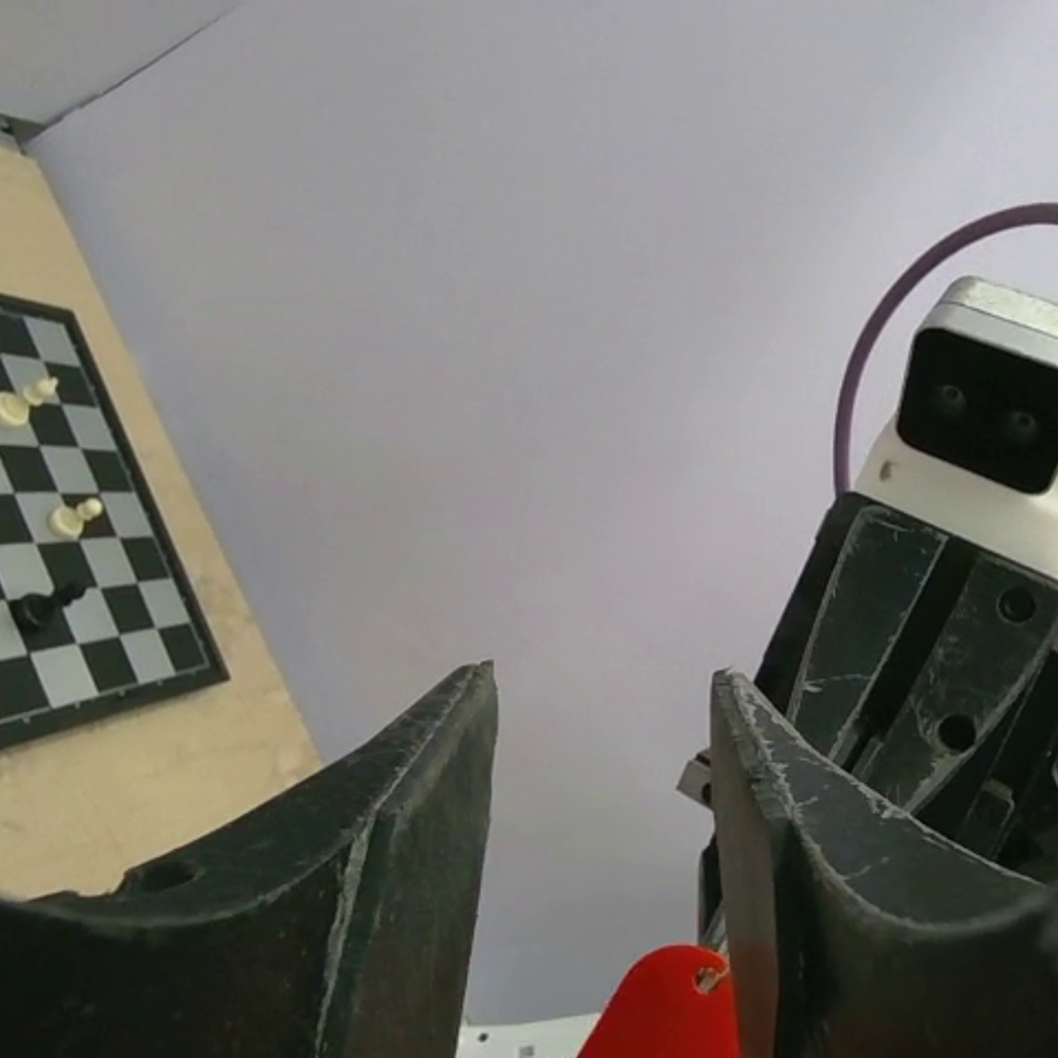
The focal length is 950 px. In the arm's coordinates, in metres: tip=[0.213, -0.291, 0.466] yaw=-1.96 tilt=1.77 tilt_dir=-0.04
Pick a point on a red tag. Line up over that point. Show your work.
Red tag: at (686, 1012)
Spot straight below the gripper: left of the picture
Offset right in the picture ≈ 0.060 m
Offset up in the picture ≈ -0.009 m
Picture right, in the arm's axes = (cos(yaw), sin(yaw)) = (cos(-1.96), sin(-1.96)) = (-0.379, -0.925)
Picture up, in the arm's axes = (-sin(yaw), cos(yaw)) = (0.925, -0.379)
Move = offset right × picture right + offset up × picture up = 0.060 × (-0.379, -0.925) + (-0.009) × (0.925, -0.379) = (-0.031, -0.052) m
Goal = tip + move = (0.213, -0.291) + (-0.031, -0.052) = (0.182, -0.343) m
Length of the move = √((-0.031)² + (-0.052)²) = 0.061 m
Already lined up (within 0.02 m)? 0.061 ≥ 0.02, so no
